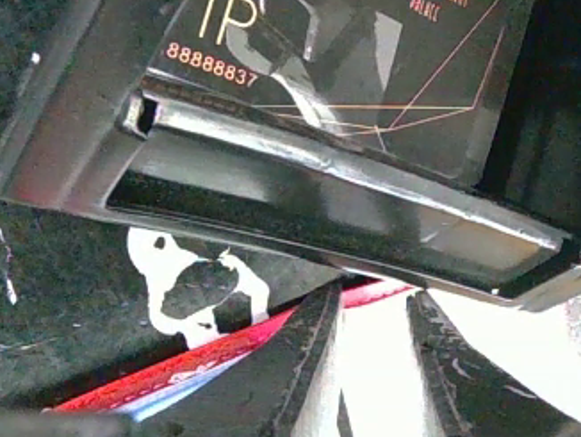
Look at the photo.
Q1. Can you tell how far the spot at x=2, y=179 is from the camera?
A1. about 9.5 centimetres

Q2. Can you tell how far the spot at x=102, y=104 is from the camera?
A2. about 8.5 centimetres

Q3. Can you tell how far the spot at x=409, y=22 is from the camera?
A3. about 15.0 centimetres

Q4. Can you tell how far the spot at x=451, y=104 is from the camera?
A4. about 15.8 centimetres

Q5. Can you tell how far the spot at x=257, y=163 is from the camera?
A5. about 10.7 centimetres

Q6. Can you tell how far the spot at x=539, y=88 is from the camera?
A6. about 15.9 centimetres

Q7. how far away is the spot at x=382, y=86 from the camera in this shot
A7. about 14.9 centimetres

